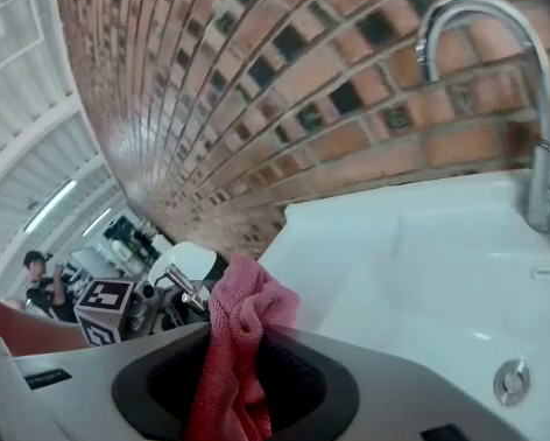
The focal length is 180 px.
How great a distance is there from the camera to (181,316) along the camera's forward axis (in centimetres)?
20.7

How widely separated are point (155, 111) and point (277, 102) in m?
0.537

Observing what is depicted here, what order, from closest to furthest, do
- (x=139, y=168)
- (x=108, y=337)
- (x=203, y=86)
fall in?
(x=108, y=337) → (x=203, y=86) → (x=139, y=168)

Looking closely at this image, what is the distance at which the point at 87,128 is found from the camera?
1.514 metres

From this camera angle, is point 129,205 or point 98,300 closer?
point 98,300

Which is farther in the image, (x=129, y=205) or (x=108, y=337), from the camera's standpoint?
(x=129, y=205)

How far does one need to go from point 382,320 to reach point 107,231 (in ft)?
14.416

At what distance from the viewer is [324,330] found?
23.6 cm

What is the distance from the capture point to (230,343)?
86 mm

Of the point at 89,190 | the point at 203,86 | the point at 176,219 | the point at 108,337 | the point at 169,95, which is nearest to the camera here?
the point at 108,337

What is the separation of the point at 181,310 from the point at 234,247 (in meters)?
0.923

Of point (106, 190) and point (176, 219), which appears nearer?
point (176, 219)

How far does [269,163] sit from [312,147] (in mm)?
131

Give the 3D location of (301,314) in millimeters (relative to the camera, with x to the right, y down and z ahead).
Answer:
(49, 157, 279)

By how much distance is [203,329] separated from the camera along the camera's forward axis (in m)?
0.085

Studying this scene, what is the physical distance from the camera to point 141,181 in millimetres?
1419

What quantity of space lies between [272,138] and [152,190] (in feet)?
4.940

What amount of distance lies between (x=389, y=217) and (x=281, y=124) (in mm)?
278

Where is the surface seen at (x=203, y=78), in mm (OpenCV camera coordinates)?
(-157, -352, 350)

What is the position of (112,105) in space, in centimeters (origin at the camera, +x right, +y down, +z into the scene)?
(-88.6, -70.1, 66.1)

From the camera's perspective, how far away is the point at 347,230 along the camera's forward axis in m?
0.373

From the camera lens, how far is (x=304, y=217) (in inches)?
18.59

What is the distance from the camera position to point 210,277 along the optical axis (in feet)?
4.247
